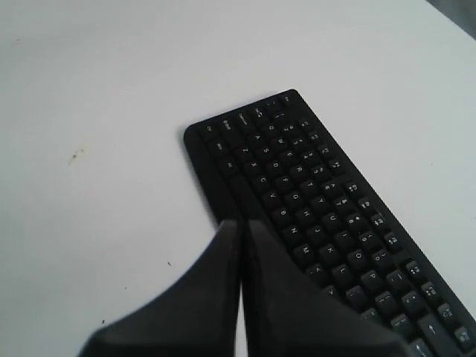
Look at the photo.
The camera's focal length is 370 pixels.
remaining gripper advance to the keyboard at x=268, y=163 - 9.4 inches
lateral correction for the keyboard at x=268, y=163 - Right
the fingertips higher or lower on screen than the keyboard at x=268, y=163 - Lower
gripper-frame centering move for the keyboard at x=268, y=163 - 1.3 inches right; 2.1 inches down
